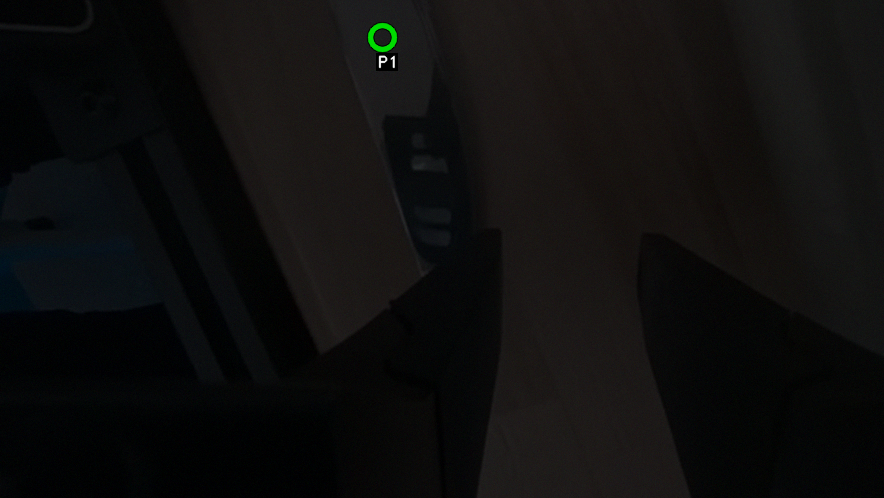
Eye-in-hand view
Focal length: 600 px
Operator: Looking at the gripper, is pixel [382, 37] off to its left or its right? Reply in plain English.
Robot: For alignment with pixel [382, 37], the direction of travel is left.
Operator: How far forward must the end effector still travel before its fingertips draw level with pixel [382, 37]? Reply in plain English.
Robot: The approach depth from the fingertips to pixel [382, 37] is about 1.0 in.
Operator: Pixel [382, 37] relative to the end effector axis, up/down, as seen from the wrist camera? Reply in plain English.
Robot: On the wrist cam picture, pixel [382, 37] is away from where the fingers aim, vertically, by 1.5 in up.
